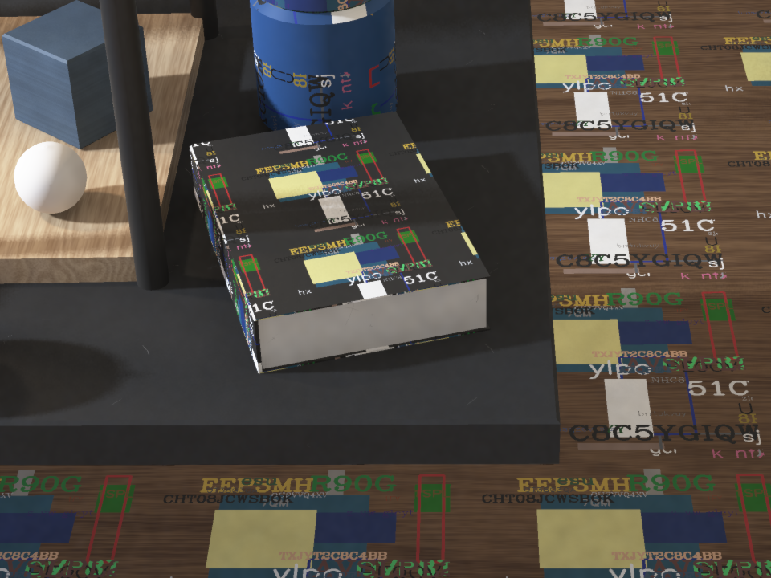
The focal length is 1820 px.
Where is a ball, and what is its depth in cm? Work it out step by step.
Pixel: (50, 177)
Opposite edges: (14, 177), (86, 177)
Apparent span = 86 - 14 = 72 px
Physical span ≈ 4.0 cm
Distance = focal length · physical span / apparent span = 1820 · 4.0 / 72 = 101.1 cm
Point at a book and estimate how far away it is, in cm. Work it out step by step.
Pixel: (336, 242)
Opposite edges: (218, 260), (455, 215)
Apparent span = √((455 - 218)² + (260 - 215)²) = 241 px
Physical span ≈ 13.4 cm
Distance = focal length · physical span / apparent span = 1820 · 13.4 / 241 = 101.2 cm
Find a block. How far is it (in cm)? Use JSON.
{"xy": [64, 75], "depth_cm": 108.7}
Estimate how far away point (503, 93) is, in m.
1.19
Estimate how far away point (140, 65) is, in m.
0.94
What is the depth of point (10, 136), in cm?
113.2
